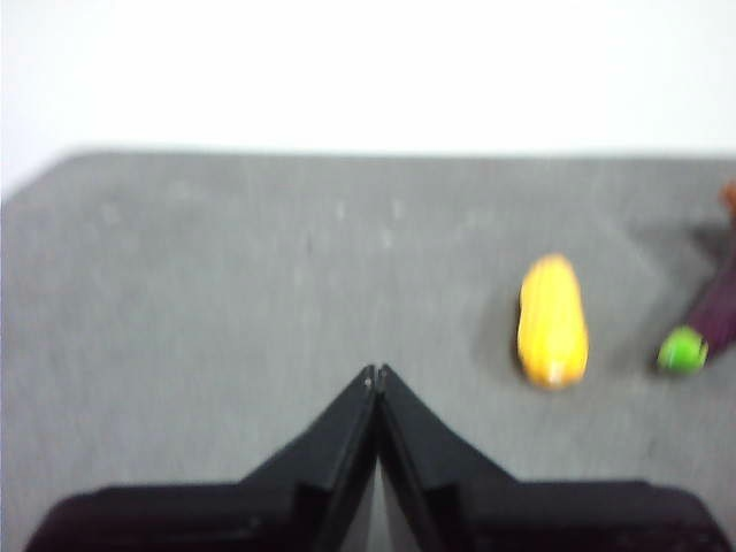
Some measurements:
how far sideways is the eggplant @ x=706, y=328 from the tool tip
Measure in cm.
Roughly 21.8 cm to the right for the eggplant @ x=706, y=328.
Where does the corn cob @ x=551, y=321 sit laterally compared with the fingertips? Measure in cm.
For the corn cob @ x=551, y=321: 11.5 cm to the right.
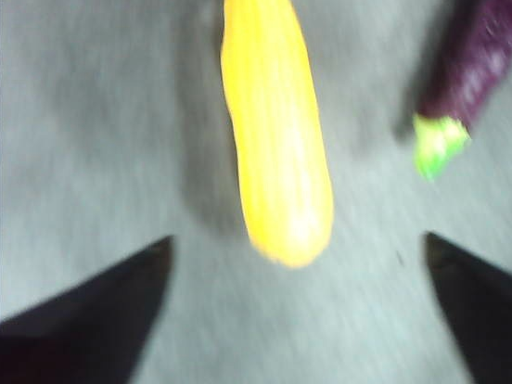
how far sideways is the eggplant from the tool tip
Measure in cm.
Roughly 9.6 cm to the right for the eggplant.
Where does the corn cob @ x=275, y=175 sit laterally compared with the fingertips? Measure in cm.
For the corn cob: 1.1 cm to the left.
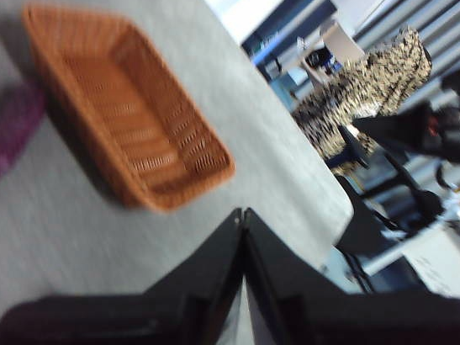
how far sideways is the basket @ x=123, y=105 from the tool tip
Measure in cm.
Roughly 16.6 cm to the left for the basket.
